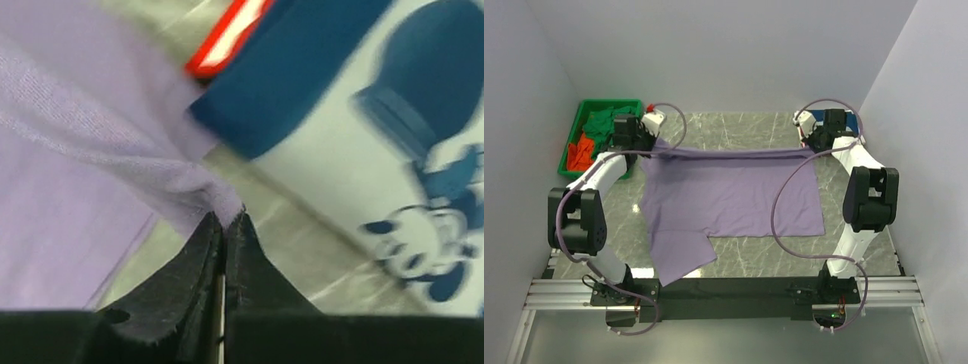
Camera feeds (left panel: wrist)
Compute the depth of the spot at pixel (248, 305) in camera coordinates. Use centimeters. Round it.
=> Its depth is about 8 cm.
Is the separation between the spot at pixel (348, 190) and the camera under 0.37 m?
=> yep
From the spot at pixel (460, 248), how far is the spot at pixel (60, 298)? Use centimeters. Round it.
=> Looks like 19 cm.
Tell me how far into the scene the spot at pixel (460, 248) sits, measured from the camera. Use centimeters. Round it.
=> Close to 25 cm.
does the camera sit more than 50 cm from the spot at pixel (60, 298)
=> nope
